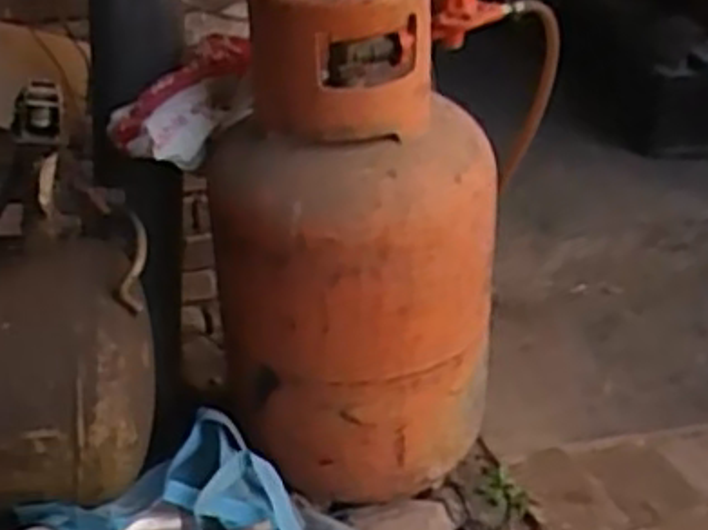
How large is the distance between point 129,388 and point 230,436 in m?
0.203

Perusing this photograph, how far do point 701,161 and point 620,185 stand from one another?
0.166 metres

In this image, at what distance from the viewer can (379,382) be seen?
110.1 centimetres

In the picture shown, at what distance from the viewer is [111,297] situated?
0.983 meters

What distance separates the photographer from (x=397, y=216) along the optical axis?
0.999m

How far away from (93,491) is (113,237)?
10.47 inches

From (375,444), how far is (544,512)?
255mm

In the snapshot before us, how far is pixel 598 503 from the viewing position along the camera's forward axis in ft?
4.257

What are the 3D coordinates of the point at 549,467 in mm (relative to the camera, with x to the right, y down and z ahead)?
(243, 259, 1345)

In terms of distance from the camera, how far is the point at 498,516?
127.6 centimetres

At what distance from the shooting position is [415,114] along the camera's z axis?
1.038 m

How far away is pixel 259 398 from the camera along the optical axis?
1.190 metres

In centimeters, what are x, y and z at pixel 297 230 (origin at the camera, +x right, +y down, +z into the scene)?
(-5.8, -3.4, 101.0)

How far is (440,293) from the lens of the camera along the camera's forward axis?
105.9 cm

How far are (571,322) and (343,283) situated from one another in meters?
0.700

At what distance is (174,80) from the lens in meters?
1.109

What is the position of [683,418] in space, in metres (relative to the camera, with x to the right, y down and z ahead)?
(0.436, 0.209, 1.455)

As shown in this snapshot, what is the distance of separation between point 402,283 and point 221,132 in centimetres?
26.1
